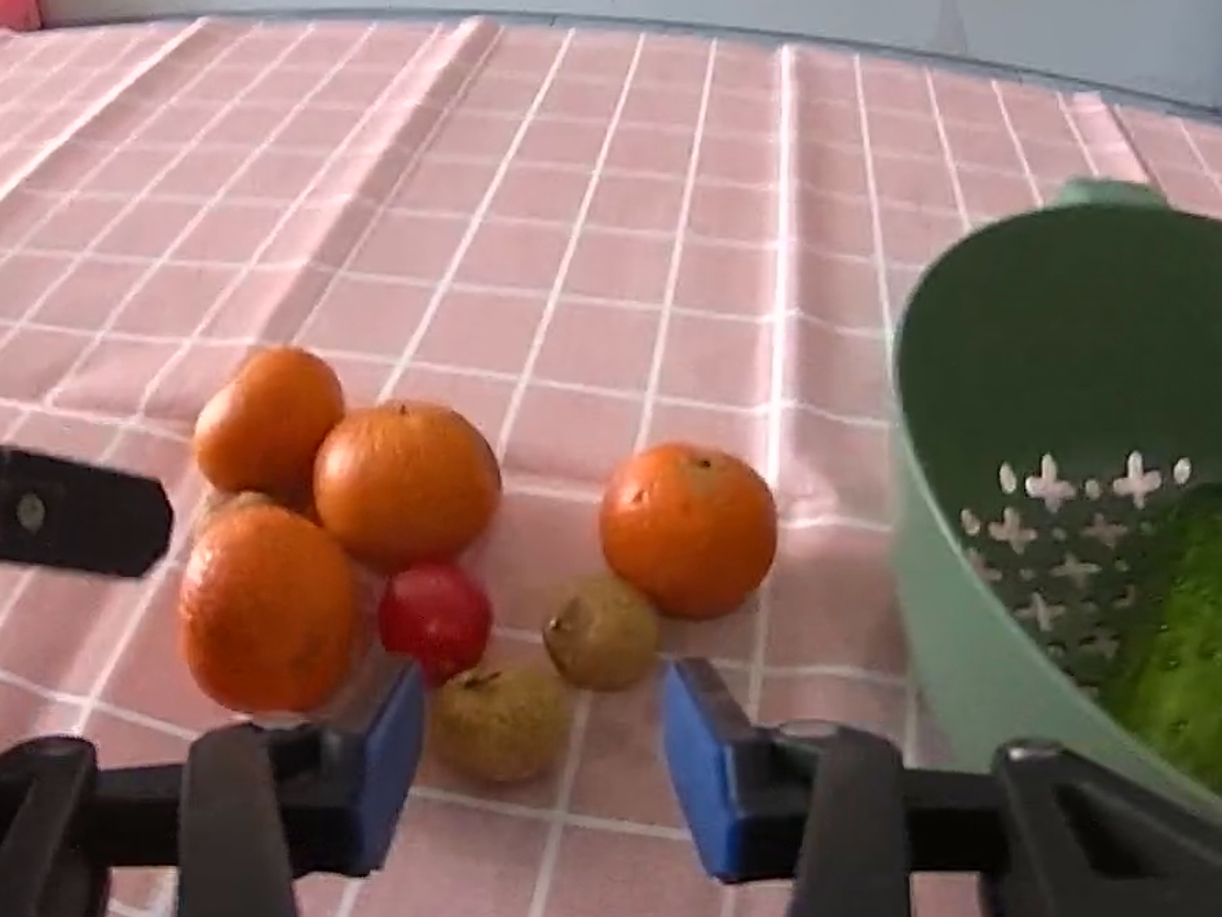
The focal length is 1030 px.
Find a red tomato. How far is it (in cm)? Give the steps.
Position in the image: (435, 620)
Endpoints: (386, 646), (488, 595)
Span in pixels = √((488 − 386)² + (646 − 595)²) = 114 px
True span ≈ 2.6 cm
Depth = focal length × true span ÷ span in pixels = 1030 × 2.6 ÷ 114 = 23.5 cm
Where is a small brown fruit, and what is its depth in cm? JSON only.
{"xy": [498, 719], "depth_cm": 20.7}
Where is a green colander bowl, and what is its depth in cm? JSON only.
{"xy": [1002, 391], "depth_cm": 25.4}
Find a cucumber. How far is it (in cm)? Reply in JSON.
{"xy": [1192, 634], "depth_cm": 16.7}
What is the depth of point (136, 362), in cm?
32.6
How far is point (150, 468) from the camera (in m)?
0.29
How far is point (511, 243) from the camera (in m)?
0.37
